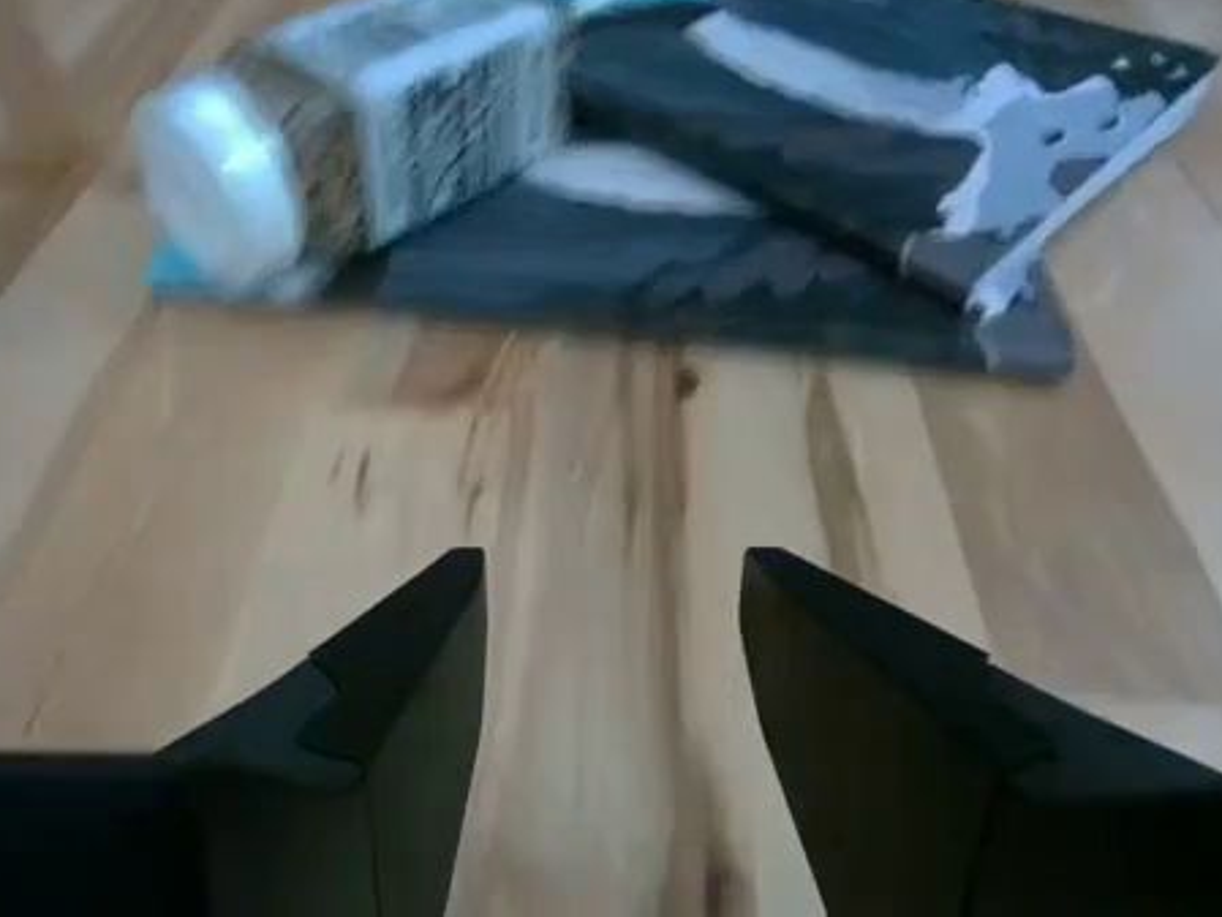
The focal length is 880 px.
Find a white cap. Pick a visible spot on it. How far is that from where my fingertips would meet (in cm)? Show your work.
Where the fingertips would meet: at (590, 591), depth ≈ 11.0 cm
White cap: at (213, 151), depth ≈ 17.6 cm
Ahead = object depth − fingertip depth = 17.6 − 11.0 = 6.6 cm
Right of the fingertips ≈ -6.9 cm
Down from the fingertips ≈ -7.7 cm
Straight-line distance = √(ahead² + right² + down²) = √(6.6² + (-6.9)² + (-7.7)²) = 12.3 cm
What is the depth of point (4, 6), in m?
0.227
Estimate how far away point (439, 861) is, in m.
0.082
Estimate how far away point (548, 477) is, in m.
0.178
